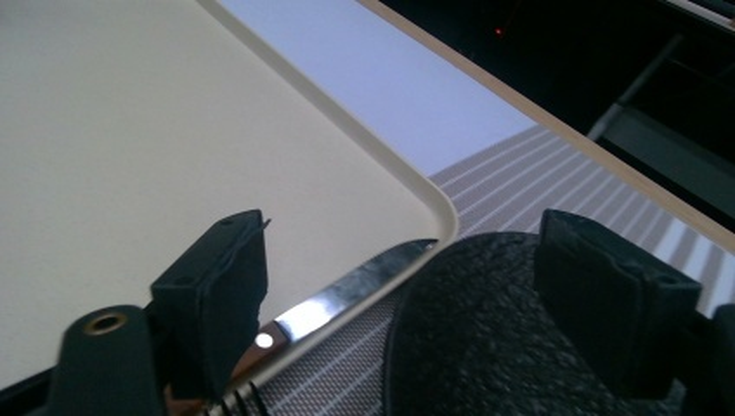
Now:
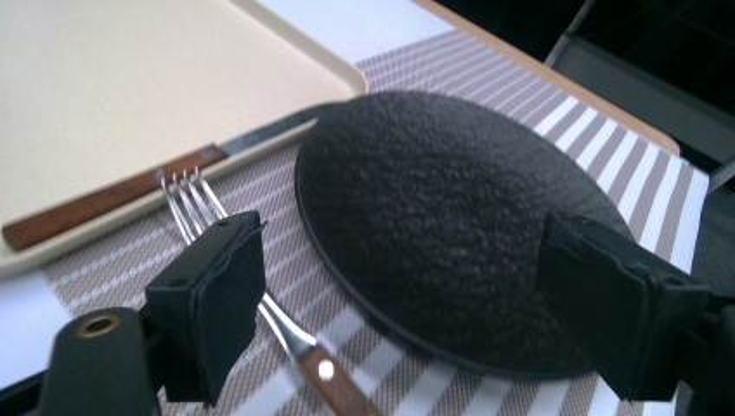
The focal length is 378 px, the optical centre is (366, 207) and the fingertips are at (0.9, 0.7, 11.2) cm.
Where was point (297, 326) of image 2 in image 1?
out of view
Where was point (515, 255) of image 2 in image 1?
out of view
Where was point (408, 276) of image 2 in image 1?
out of view
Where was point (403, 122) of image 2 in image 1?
[502, 277]
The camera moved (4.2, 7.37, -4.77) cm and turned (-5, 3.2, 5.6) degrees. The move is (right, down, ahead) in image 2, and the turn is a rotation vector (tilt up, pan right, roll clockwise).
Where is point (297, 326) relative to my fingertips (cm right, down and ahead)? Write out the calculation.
Same point in image 1: out of view, so can't triangulate
Depth ≈ 16.6 cm
Right of the camera = (x - centre x) × depth / focal length = (297 - 366) × 16.6 / 378 = -3.0 cm
Down from the camera = (y - centre y) × depth / focal length = (326 - 207) × 16.6 / 378 = 5.2 cm
From the fingertips = (right, down, depth) - fingertips = (-3.0, 5.2, 16.6) - (0.9, 0.7, 11.2) = (-3.9, 4.5, 5.4) cm
Is that point where the fingertips would close? no
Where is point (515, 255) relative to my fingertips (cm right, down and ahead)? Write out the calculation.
Same point in image 1: out of view, so can't triangulate
Depth ≈ 21.8 cm
Right of the camera = (x - centre x) × depth / focal length = (515 - 366) × 21.8 / 378 = 8.6 cm
Down from the camera = (y - centre y) × depth / focal length = (255 - 207) × 21.8 / 378 = 2.8 cm
From the fingertips = (right, down, depth) - fingertips = (8.6, 2.8, 21.8) - (0.9, 0.7, 11.2) = (7.7, 2.1, 10.6) cm
Is that point where the fingertips would close? no
